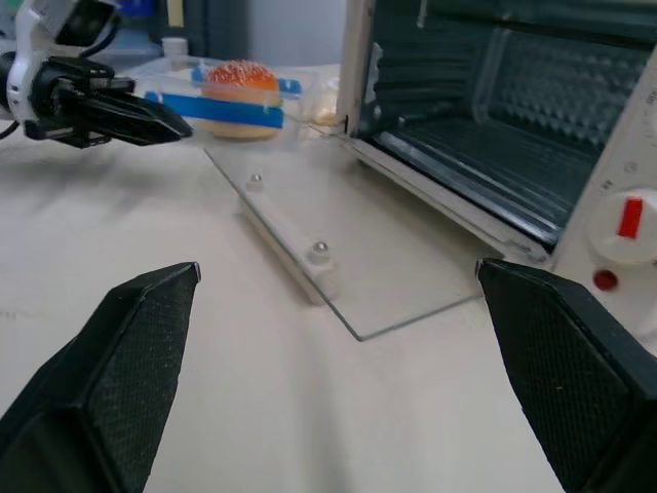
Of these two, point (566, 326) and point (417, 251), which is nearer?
point (566, 326)

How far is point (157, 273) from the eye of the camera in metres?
0.084

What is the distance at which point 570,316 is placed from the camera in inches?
2.68

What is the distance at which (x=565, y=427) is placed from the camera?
68 millimetres

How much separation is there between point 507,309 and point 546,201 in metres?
0.269

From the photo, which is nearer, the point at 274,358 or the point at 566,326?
the point at 566,326

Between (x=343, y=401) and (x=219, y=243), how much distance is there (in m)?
0.159

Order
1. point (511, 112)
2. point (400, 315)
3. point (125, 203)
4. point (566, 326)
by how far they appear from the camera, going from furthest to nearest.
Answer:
1. point (511, 112)
2. point (125, 203)
3. point (400, 315)
4. point (566, 326)

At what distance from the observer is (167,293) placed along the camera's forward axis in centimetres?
8.2

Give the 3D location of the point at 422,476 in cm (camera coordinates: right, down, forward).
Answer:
(4.1, 9.5, 16.6)

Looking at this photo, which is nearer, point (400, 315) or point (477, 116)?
point (400, 315)

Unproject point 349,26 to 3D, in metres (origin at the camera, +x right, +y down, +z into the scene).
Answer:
(0.025, -0.207, 0.381)

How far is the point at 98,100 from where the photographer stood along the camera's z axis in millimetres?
331

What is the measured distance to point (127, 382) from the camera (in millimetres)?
64

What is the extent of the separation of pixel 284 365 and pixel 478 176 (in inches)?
9.71

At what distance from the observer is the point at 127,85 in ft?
1.162

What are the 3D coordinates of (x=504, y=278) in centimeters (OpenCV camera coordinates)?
(4.1, 0.7, 9.0)

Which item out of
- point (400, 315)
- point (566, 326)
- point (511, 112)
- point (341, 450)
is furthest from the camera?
point (511, 112)

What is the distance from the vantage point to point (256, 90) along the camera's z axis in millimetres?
422

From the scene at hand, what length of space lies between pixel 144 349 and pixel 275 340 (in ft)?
0.537

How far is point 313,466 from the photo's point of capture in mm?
170

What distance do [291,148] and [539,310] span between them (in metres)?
0.432

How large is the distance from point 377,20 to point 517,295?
367mm
